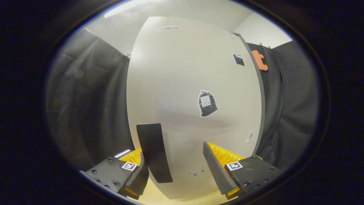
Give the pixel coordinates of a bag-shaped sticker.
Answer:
[207,104]

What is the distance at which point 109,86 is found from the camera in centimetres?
56.1

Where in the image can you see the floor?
[159, 196]

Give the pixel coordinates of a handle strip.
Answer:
[155,152]

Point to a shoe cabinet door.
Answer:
(182,94)

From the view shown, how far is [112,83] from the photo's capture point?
1.951ft

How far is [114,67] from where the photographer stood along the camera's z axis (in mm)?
614
